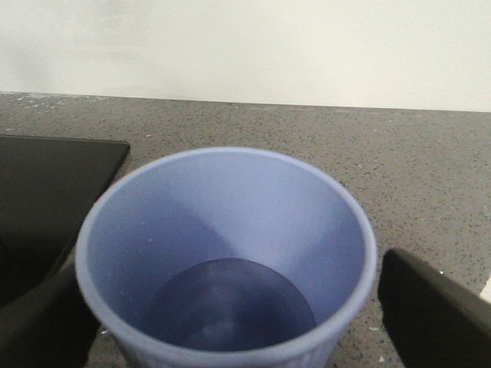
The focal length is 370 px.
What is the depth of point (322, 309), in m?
0.12
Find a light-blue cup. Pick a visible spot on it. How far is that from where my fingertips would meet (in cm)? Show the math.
Where the fingertips would meet: pixel (250, 277), depth ≈ 11.7 cm
Light-blue cup: pixel (195, 207), depth ≈ 14.3 cm
Forward = object depth - fingertip depth = 14.3 - 11.7 = 2.6 cm
Right of the fingertips ≈ -2.1 cm
Down from the fingertips ≈ -2.0 cm
Straight-line distance = √(forward² + right² + down²) = √(2.6² + (-2.1)² + (-2.0)²) = 3.9 cm
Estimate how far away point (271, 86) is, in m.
0.40
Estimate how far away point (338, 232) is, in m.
0.11
